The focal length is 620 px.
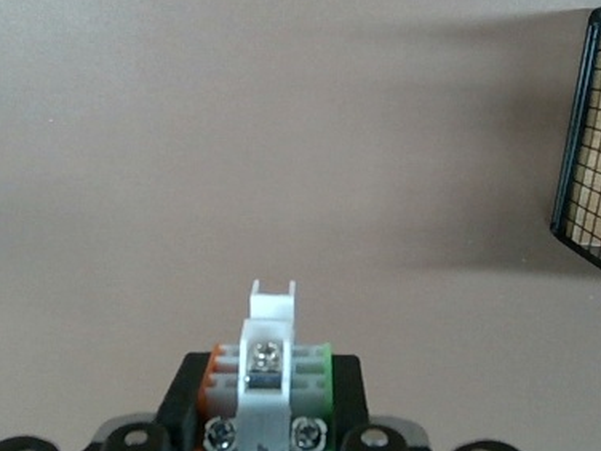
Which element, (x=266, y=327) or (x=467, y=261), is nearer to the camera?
(x=266, y=327)

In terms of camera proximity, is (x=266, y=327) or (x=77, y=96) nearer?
(x=266, y=327)

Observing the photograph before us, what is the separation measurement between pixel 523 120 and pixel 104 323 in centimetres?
32.9

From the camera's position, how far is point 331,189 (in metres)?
0.429

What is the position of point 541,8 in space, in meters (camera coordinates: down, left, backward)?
(-0.143, -0.159, -0.395)

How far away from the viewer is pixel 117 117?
414 millimetres

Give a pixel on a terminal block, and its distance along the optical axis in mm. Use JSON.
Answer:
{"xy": [267, 389], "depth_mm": 134}

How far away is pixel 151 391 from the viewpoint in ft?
1.550

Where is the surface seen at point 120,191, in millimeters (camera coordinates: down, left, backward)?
(-24, 124, -429)

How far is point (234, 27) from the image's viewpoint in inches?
15.67

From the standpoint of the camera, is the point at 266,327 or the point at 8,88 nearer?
the point at 266,327

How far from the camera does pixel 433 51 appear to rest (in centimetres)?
40.3

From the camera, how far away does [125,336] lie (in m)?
0.460

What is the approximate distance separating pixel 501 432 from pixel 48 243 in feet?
1.196

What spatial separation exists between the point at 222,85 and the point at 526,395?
322 millimetres

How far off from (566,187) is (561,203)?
0.47 inches

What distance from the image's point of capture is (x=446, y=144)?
1.380ft

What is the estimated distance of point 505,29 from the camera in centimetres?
39.9
